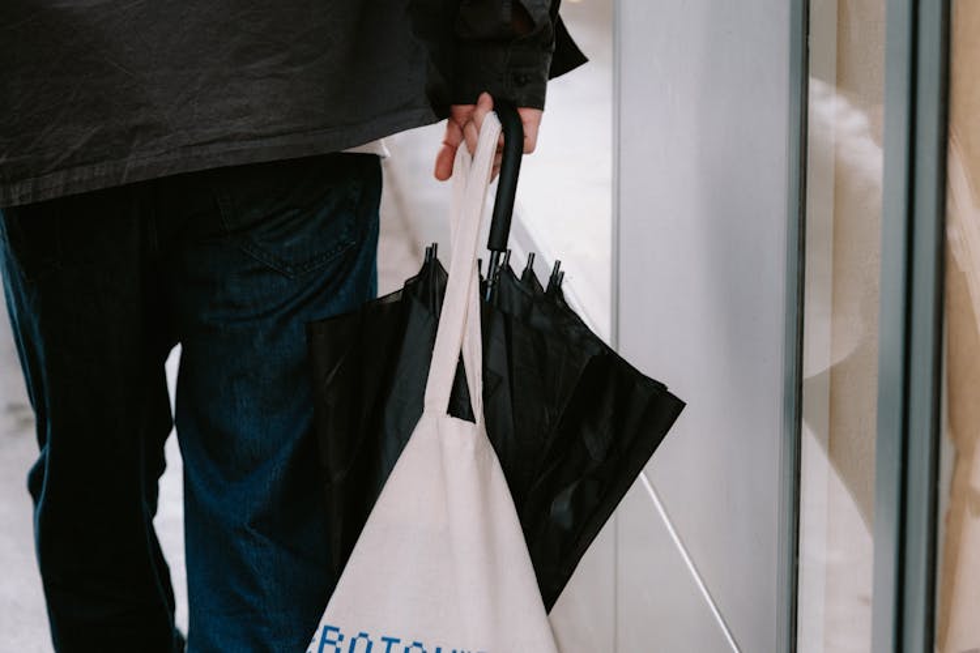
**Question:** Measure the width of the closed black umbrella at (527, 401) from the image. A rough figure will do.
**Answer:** 0.4 m

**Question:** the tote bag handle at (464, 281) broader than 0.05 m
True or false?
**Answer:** false

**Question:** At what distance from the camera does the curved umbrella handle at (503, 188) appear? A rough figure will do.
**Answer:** 1.7 m

